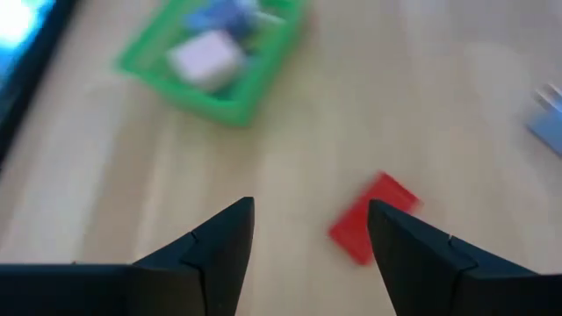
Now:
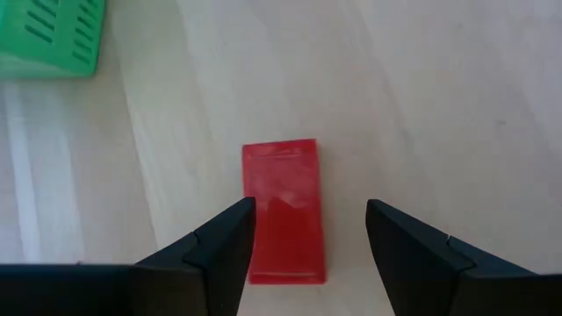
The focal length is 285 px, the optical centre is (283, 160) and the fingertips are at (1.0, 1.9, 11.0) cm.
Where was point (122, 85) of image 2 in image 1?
[263, 137]
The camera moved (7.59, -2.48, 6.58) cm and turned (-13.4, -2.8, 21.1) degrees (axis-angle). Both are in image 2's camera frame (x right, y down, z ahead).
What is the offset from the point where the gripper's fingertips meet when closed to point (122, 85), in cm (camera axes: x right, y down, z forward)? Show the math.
In image 1: (263, 137)
Lens distortion: small
Without the rotation = (263, 137) rotated by (13.4, 2.8, -21.1) degrees = (256, 76)
Shift in x = 256 − 122 = 134 px
Pixels from centre = 256 − 283 = -27 px
Depth = (focal length × move right − pixels from centre × move ahead) / shift = (285 × 7.59 − (-27) × 6.58) / 134 = (2163.15 − (-177.66)) / 134 = 2340.81 / 134 = 17.5 cm
Right of the camera = (x − centre x) × depth / focal length = (122 − 283) × 17.5 / 285 = -9.9 cm
Down from the camera = (y − centre y) × depth / focal length = (85 − 160) × 17.5 / 285 = -4.6 cm
Offset = (right, down, depth) − fingertips = (-9.9, -4.6, 17.5) − (1.0, 1.9, 11.0) = (-10.9, -6.5, 6.5) cm
Would closing now pinch that exact spot? no
